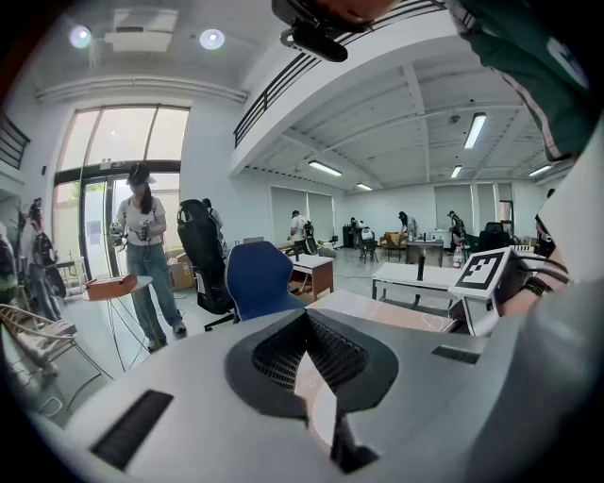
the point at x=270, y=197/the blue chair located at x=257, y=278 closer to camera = blue chair located at x=257, y=278
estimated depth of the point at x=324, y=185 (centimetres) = 551
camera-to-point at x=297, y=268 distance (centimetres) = 166
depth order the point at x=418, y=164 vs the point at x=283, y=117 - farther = point at x=418, y=164
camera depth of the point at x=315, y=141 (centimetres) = 238
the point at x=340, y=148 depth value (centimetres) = 272
